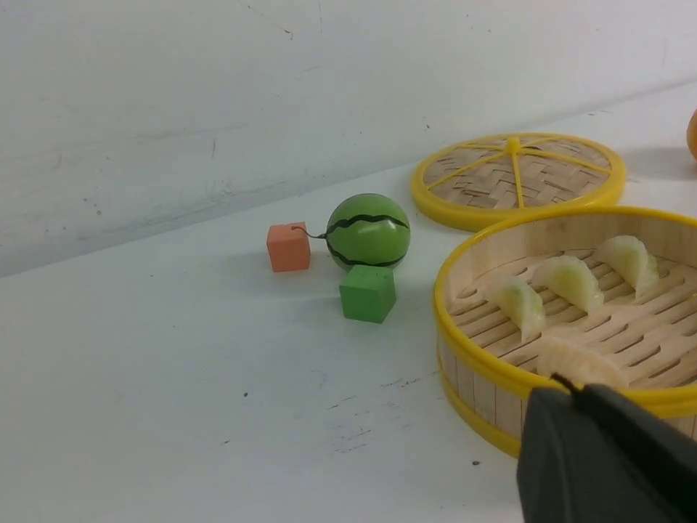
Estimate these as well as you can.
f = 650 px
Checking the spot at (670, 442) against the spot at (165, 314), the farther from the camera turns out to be the spot at (165, 314).
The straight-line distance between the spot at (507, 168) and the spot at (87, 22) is 17.3 in.
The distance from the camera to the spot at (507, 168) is 26.8 in.
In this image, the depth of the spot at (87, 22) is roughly 24.7 in.
